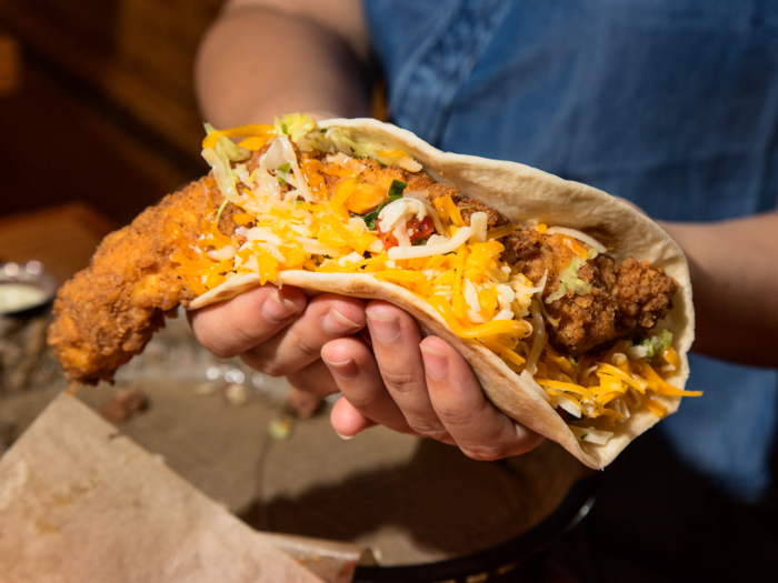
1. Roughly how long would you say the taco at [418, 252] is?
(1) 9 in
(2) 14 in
1
